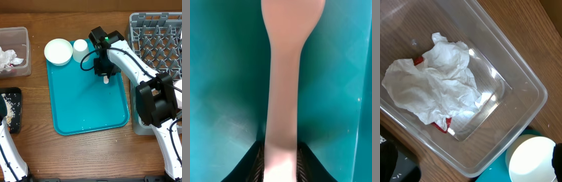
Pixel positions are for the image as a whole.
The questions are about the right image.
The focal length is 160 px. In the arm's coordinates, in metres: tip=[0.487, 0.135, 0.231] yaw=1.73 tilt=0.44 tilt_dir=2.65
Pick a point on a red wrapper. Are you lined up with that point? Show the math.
Red wrapper: pixel (447, 122)
Where the gripper would land: (444, 101)
Gap right in the image: about 0.006 m
Gap up in the image: about -0.038 m
Image right, in the arm's axes = (cos(yaw), sin(yaw)) = (cos(1.73), sin(1.73)) = (-0.159, 0.987)
Image up, in the arm's axes = (-sin(yaw), cos(yaw)) = (-0.987, -0.159)
Move = gap right * image right + gap up * image up = 0.006 * (-0.159, 0.987) + (-0.038) * (-0.987, -0.159) = (0.037, 0.012) m
Target = tip + move = (0.487, 0.135) + (0.037, 0.012) = (0.524, 0.147) m
Length of the move = sqrt(0.037^2 + 0.012^2) = 0.039 m
Lined up (within 0.02 m)? 0.039 >= 0.02, so no
